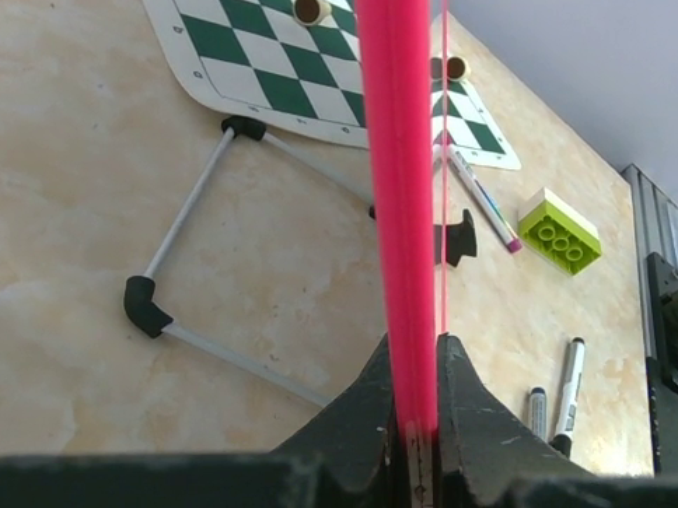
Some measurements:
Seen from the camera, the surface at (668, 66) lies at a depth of 705 mm.
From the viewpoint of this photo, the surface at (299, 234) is 330 mm away.
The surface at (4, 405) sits 207 mm from the camera.
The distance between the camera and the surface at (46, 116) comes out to 286 mm.
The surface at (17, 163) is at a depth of 263 mm.
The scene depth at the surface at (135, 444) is 220 mm.
